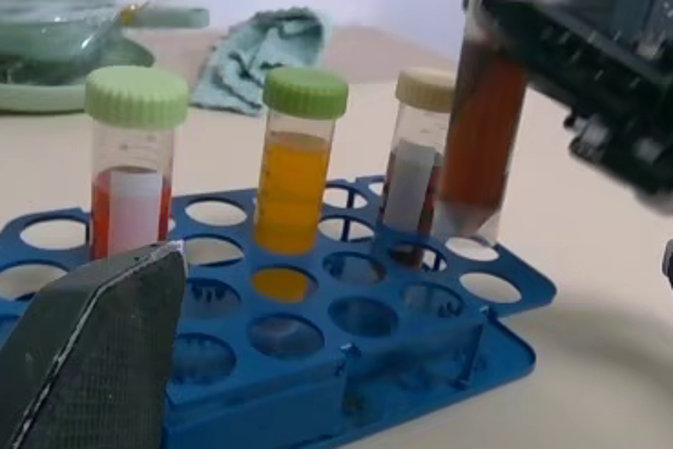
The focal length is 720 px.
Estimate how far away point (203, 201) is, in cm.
34.2
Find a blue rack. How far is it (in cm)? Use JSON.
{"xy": [391, 338], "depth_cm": 26.8}
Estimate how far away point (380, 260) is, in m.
0.319
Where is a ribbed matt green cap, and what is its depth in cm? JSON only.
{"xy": [144, 99], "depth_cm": 23.6}
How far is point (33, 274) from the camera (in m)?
0.278
